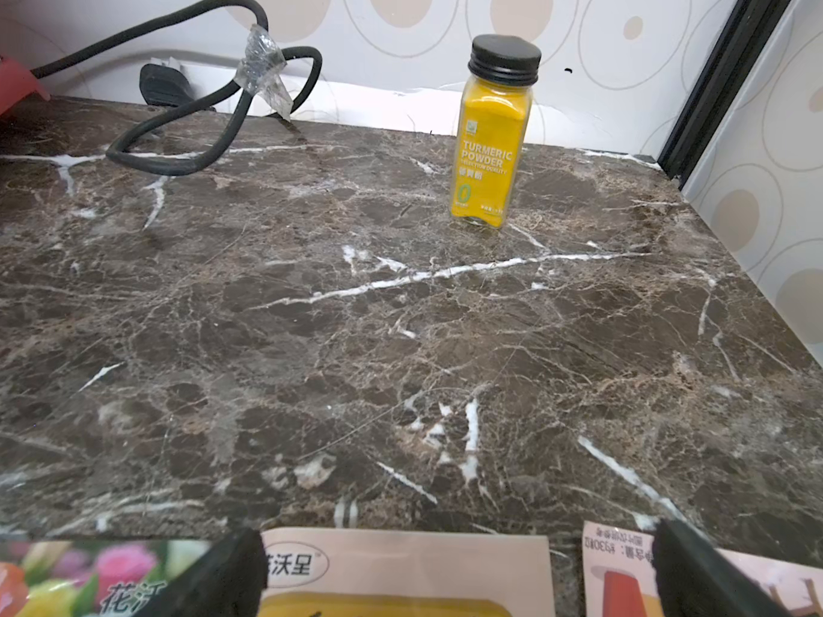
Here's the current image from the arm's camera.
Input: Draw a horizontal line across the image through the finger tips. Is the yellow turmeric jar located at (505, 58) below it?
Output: No.
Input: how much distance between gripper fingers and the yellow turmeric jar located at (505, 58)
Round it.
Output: ~23 cm.
